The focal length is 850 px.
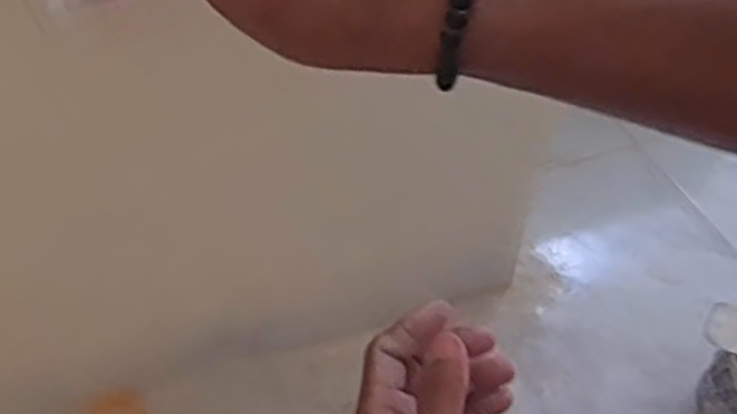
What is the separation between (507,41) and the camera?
34.7 centimetres

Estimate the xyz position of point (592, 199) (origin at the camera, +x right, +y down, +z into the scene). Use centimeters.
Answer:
(23.4, -0.9, 94.4)

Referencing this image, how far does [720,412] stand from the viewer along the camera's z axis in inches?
30.42

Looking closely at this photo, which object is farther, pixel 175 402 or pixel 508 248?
pixel 508 248

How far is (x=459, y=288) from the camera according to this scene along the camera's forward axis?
837 millimetres

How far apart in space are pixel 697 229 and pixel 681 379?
0.605ft

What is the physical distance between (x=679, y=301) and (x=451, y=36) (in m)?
0.65

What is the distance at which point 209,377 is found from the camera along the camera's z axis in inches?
29.72

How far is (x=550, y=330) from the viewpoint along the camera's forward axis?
2.713 feet

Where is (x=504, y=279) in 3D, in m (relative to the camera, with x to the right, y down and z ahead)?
(0.130, 0.071, 0.862)

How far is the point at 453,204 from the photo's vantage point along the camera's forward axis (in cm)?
84.0

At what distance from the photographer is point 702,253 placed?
92.7 centimetres

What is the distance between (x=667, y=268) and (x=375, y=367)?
0.58 m

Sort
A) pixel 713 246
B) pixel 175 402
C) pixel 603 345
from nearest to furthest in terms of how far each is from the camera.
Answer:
1. pixel 175 402
2. pixel 603 345
3. pixel 713 246

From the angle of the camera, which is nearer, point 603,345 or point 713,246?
point 603,345

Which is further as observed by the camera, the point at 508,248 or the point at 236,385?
the point at 508,248

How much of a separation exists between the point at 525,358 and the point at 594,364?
0.07 m

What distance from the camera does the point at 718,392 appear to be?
30.15 inches

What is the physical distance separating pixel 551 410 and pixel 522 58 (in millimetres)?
488

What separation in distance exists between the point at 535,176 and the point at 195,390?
1.345 feet

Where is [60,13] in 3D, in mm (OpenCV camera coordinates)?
(-128, -80, 336)

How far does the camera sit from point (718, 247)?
0.93 m

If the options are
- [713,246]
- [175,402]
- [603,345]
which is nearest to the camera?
[175,402]
